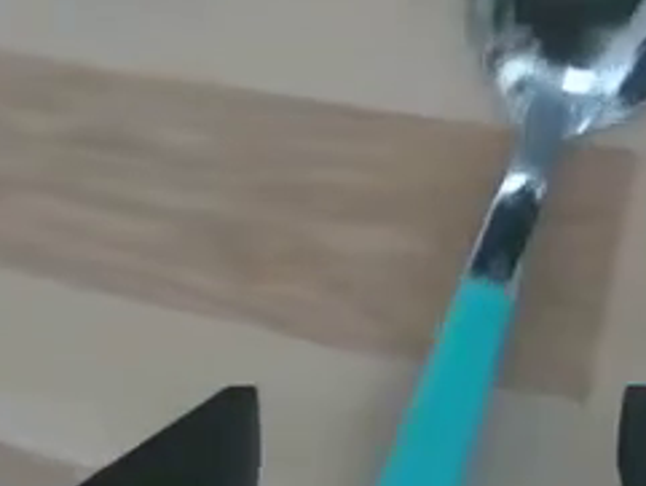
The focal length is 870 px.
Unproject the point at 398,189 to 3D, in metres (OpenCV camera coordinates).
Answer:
(0.014, -0.010, 0.160)

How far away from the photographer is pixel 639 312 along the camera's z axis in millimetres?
150

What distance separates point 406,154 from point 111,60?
0.063m

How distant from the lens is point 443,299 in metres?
0.162

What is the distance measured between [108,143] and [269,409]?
6.4cm

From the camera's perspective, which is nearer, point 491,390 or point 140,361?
point 491,390

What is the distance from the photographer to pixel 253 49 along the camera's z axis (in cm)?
16.4

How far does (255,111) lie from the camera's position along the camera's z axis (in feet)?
0.546

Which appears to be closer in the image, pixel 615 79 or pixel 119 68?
pixel 615 79

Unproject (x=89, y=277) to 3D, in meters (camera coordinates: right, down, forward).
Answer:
(-0.050, 0.008, 0.189)

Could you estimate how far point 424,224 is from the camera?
160 mm

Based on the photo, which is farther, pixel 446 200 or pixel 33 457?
pixel 33 457

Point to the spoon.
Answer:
[572, 76]

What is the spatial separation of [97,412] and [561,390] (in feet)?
0.338

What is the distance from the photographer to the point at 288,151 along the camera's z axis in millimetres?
166

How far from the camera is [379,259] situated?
16.5 cm

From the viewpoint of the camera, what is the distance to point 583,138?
0.478ft

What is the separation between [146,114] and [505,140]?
0.071 metres
